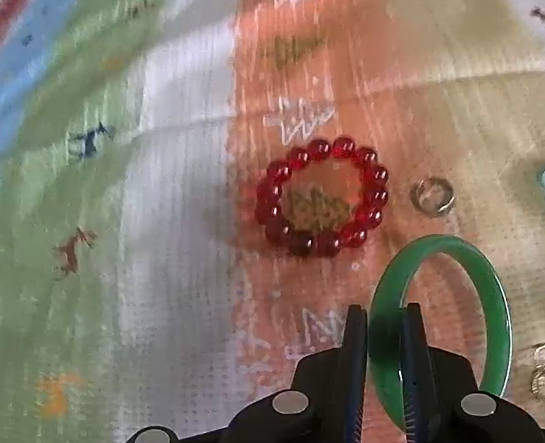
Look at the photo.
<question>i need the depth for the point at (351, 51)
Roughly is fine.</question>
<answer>28 centimeters.</answer>
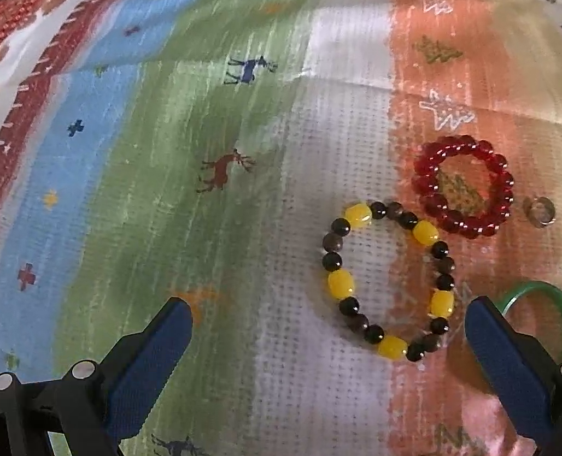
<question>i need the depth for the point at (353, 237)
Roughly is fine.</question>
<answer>18 centimeters.</answer>
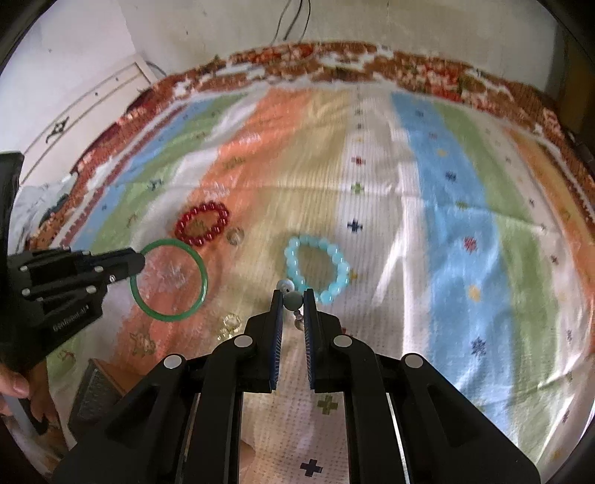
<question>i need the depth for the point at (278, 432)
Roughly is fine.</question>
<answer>13 centimeters.</answer>
